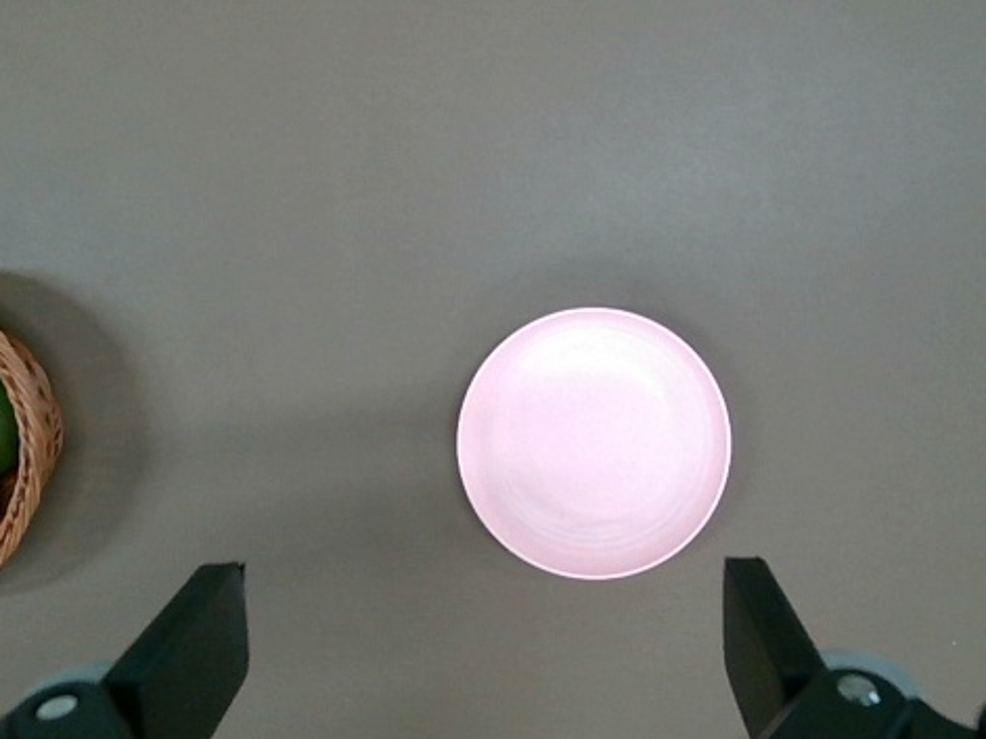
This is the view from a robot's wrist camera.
The axial distance from the jaws to the pink plate at pixel (593, 440) is 16.8 inches.
The pink plate at pixel (593, 440) lies to the gripper's right.
